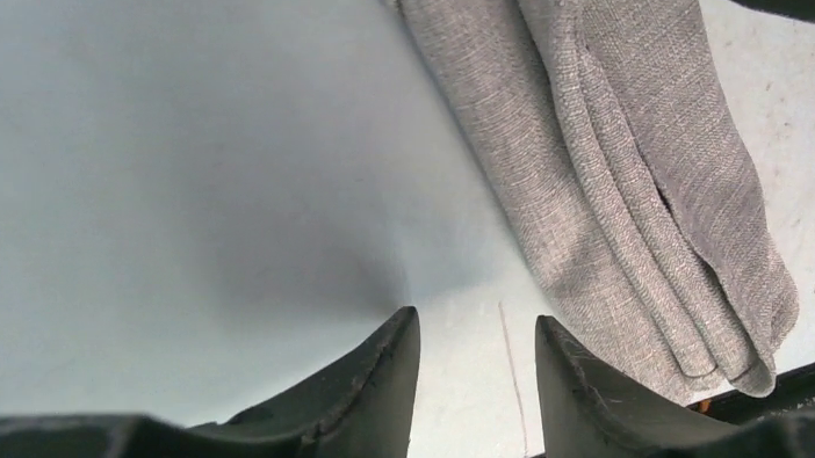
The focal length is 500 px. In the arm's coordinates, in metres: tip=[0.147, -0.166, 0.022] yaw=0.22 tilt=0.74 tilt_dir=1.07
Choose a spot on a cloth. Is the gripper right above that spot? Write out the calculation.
Cloth: pixel (574, 71)
Going straight down, the gripper lands at: (449, 307)
Error right in the image ≈ 0.036 m
Error up in the image ≈ 0.072 m
Image right, in the arm's axes = (cos(yaw), sin(yaw)) = (cos(0.22), sin(0.22)) = (0.976, 0.218)
Image up, in the arm's axes = (-sin(yaw), cos(yaw)) = (-0.218, 0.976)
Move = error right * image right + error up * image up = 0.036 * (0.976, 0.218) + 0.072 * (-0.218, 0.976) = (0.019, 0.078) m
Target = tip + move = (0.147, -0.166) + (0.019, 0.078) = (0.166, -0.088) m
Length of the move = sqrt(0.019^2 + 0.078^2) = 0.080 m
Lined up (within 0.02 m)? 0.080 >= 0.02, so no
